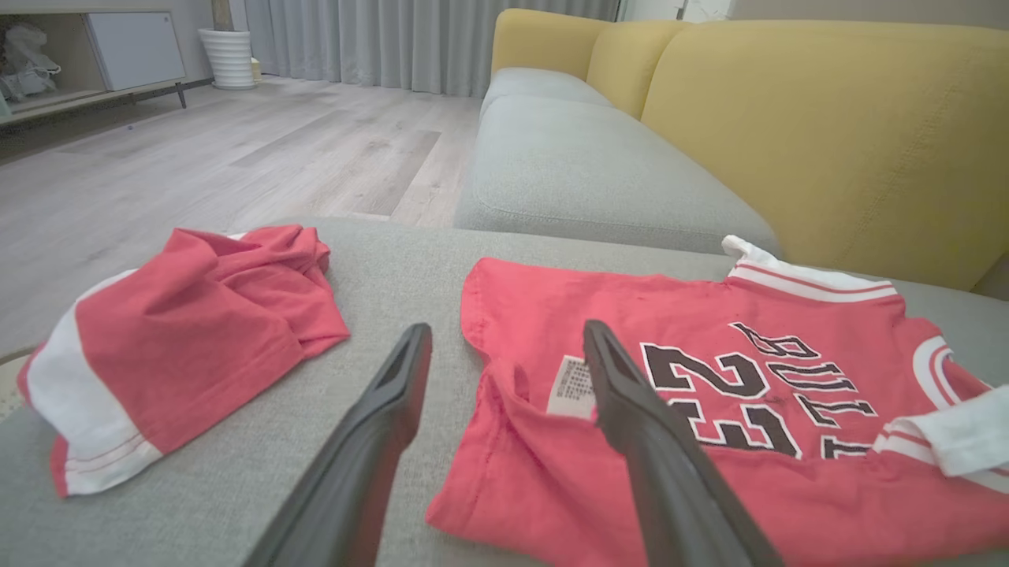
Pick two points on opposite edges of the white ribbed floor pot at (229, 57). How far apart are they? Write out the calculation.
Actual size ≈ 27.5 cm
Opposite edges: (209, 60), (250, 56)
Apparent size = √((250 - 209)² + (60 - 56)²) = 41 px
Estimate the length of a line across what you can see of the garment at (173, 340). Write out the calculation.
Actual size ≈ 9.1 cm
Opposite edges: (127, 271), (224, 417)
Apparent size = √((224 - 127)² + (417 - 271)²) = 175 px
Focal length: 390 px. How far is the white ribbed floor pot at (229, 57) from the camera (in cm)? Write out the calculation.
Distance from the camera = focal length × actual size / apparent size = 390 × 27.5 / 41 = 261.6 cm
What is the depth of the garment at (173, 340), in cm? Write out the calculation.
Distance from the camera = focal length × actual size / apparent size = 390 × 9.1 / 175 = 20.3 cm
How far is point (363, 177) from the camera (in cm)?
155.8
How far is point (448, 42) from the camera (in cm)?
325.0
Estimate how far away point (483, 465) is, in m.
0.188
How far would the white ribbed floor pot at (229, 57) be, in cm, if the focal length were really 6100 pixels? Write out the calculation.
Distance from the camera = focal length × actual size / apparent size = 6100 × 27.5 / 41 = 4091.5 cm
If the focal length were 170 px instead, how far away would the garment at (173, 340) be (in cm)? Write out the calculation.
Distance from the camera = focal length × actual size / apparent size = 170 × 9.1 / 175 = 8.8 cm
